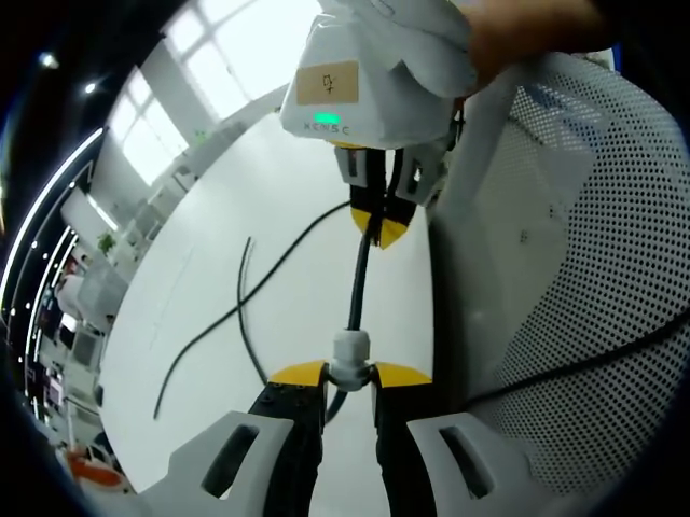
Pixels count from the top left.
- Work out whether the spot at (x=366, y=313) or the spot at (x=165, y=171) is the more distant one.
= spot at (x=165, y=171)
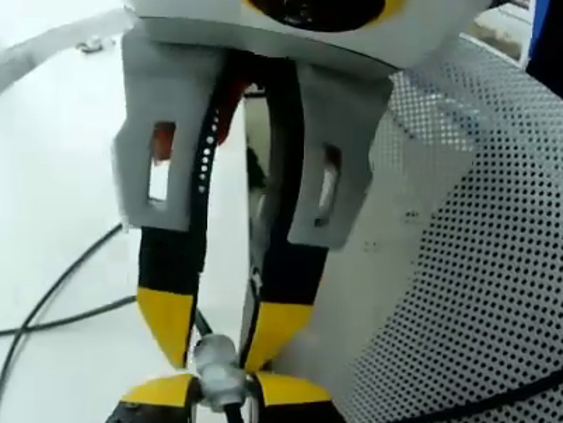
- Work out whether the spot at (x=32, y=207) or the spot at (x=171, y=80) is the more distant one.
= spot at (x=32, y=207)
